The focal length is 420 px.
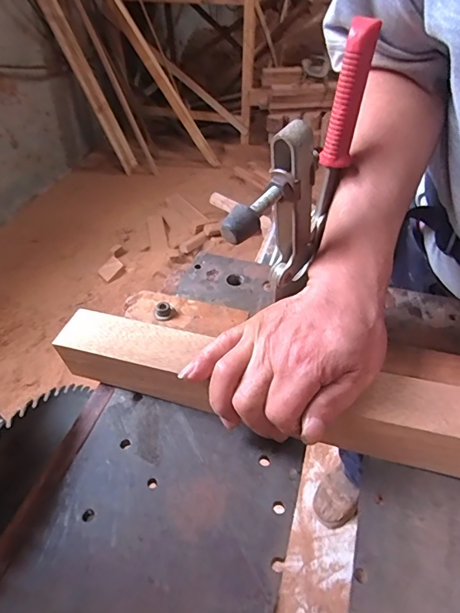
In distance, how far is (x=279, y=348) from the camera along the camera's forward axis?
282 mm

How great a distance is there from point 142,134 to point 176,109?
0.888 feet

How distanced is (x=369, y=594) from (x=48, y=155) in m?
2.29

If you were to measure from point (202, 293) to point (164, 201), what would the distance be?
1.69 meters

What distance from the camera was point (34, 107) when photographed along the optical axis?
1937 millimetres

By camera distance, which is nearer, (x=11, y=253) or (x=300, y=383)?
(x=300, y=383)

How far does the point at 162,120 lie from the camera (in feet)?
8.12

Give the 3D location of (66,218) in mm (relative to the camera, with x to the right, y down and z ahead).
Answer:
(-770, -413, 1995)

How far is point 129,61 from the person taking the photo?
2323 mm

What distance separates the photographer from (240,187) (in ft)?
7.02

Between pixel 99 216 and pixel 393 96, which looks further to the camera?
pixel 99 216

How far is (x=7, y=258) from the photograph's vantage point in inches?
70.40

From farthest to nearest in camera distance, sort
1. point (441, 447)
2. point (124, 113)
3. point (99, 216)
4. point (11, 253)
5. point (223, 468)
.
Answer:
1. point (124, 113)
2. point (99, 216)
3. point (11, 253)
4. point (223, 468)
5. point (441, 447)

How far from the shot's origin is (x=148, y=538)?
275 millimetres

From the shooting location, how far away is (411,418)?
0.28 metres

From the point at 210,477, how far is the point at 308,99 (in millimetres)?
2097

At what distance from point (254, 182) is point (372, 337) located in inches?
77.37

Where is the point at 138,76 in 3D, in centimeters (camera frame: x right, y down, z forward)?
(-51.9, -131.0, 241.8)

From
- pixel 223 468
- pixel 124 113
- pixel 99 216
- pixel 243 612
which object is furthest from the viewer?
pixel 124 113

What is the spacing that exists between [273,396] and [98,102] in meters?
2.21

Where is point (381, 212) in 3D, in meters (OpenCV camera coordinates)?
(0.114, -0.071, 0.317)

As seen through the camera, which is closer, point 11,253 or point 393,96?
point 393,96

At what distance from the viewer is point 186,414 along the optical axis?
338 mm
